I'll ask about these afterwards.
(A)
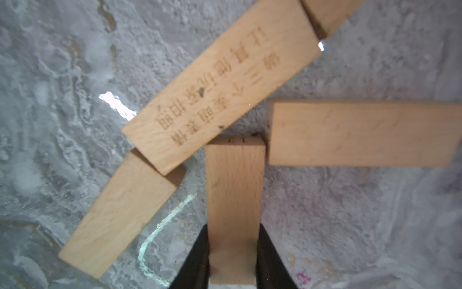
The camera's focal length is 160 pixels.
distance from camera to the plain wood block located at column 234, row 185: 2.7 in
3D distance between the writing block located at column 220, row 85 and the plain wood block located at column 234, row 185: 1.5 in
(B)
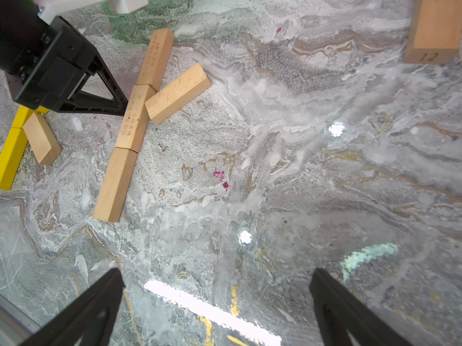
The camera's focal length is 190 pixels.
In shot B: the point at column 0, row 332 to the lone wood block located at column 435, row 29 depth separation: 2.4 in
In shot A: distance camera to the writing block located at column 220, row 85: 2.3 in
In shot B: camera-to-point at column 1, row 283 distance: 9.1 in
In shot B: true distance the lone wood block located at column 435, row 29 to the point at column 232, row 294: 9.4 in
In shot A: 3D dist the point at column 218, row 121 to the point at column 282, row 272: 2.3 in
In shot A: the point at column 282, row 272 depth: 2.5 in
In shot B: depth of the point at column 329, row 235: 6.0 in
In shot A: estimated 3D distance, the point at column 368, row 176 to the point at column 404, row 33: 2.4 in
